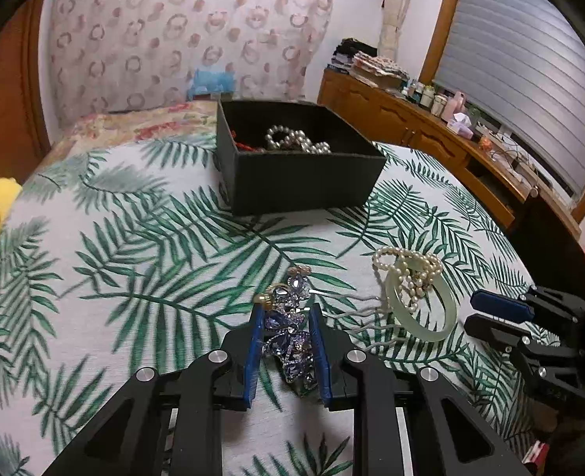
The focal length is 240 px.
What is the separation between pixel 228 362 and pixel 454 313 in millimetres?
179

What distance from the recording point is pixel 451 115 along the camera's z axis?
111.6 centimetres

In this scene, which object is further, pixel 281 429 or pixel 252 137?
pixel 252 137

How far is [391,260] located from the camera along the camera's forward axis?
0.621ft

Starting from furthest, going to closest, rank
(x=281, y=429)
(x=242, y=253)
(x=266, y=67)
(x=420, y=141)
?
(x=266, y=67) → (x=420, y=141) → (x=242, y=253) → (x=281, y=429)

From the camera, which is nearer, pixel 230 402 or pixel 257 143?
pixel 230 402

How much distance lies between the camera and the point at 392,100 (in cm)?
129.7

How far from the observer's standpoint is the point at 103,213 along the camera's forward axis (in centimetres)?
16.0

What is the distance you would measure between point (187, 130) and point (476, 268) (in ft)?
3.51

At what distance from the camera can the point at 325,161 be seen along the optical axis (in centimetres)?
16.9

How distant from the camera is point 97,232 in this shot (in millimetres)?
146

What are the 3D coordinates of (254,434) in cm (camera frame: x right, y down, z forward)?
(-1.9, 9.7, 8.9)

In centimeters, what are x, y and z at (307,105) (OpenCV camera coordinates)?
(1.8, -15.5, 25.3)

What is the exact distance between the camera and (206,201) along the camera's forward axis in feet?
0.63

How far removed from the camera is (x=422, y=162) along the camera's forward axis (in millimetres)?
367

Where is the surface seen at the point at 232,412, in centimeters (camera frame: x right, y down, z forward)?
(-3.0, 8.7, 9.5)

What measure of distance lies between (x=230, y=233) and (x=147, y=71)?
1.99 metres

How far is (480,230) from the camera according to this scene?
0.27 metres

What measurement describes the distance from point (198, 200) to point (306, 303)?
0.12 metres

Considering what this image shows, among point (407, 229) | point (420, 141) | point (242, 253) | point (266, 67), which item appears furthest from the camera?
point (266, 67)

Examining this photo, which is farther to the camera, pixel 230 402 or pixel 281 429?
pixel 281 429

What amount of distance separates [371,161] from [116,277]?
0.686 ft

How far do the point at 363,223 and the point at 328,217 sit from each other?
0.03m
